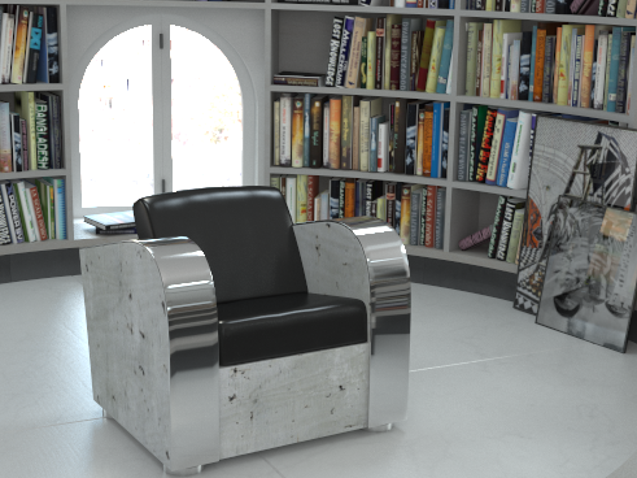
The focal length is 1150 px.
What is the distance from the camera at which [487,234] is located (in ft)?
17.3

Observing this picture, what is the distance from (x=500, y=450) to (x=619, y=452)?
1.22 feet

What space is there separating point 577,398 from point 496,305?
45.7 inches

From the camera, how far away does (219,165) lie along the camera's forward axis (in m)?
32.2

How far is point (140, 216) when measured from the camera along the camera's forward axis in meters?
3.74

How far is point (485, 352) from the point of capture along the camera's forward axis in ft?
14.7

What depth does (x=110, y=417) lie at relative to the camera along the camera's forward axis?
147 inches

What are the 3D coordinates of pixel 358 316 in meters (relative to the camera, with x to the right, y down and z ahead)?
(0.12, 0.24, 3.53)

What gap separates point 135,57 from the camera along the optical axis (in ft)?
101

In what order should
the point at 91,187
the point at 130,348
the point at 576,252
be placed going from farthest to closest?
the point at 91,187
the point at 576,252
the point at 130,348

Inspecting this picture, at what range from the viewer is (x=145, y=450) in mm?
3506

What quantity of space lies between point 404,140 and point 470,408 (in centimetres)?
185

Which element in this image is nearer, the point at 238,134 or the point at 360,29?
the point at 360,29

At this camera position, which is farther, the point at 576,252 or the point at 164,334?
the point at 576,252

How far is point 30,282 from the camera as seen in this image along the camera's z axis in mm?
5369

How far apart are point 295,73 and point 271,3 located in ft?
1.21

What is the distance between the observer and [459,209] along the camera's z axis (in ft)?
17.7

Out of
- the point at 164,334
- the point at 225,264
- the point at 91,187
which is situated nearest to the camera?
the point at 164,334

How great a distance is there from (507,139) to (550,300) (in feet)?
2.53

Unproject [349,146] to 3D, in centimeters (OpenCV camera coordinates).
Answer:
(15, -44, 550)

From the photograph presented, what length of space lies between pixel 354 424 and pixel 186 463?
576mm

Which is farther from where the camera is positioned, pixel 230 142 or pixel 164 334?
pixel 230 142

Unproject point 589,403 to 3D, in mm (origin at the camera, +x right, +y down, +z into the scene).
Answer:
(941, 569, 3944)
